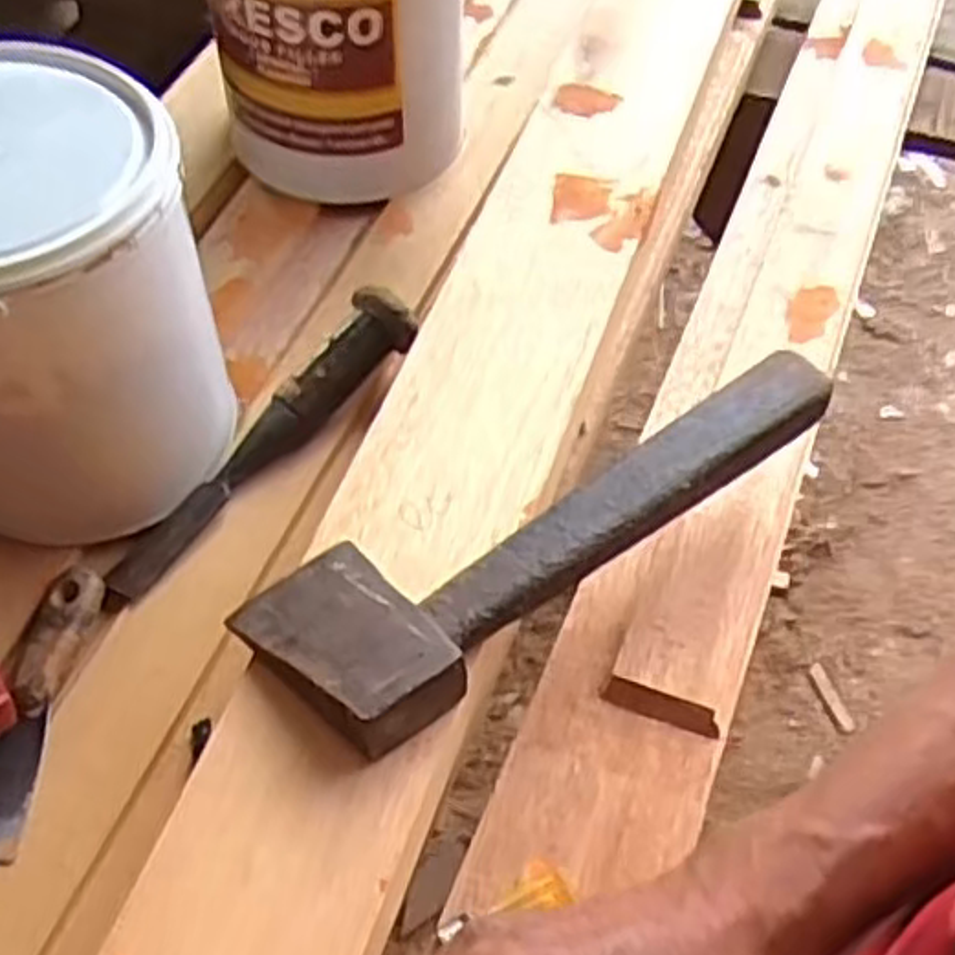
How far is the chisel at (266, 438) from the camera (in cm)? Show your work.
Edges: (398, 300), (117, 613)
Real size across the line of sight ≈ 25.1 cm
Apparent size = √((398 − 117)² + (613 − 300)²) = 421 px
Focal length ≈ 1110 px
Distance from the camera = focal length × real size ÷ apparent size = 1110 × 25.1 ÷ 421 = 66.2 cm
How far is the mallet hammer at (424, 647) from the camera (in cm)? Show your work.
Edges: (298, 693), (803, 359)
Real size across the line of sight ≈ 31.4 cm
Apparent size = √((803 − 298)² + (693 − 359)²) = 605 px
Distance from the camera = focal length × real size ÷ apparent size = 1110 × 31.4 ÷ 605 = 57.6 cm
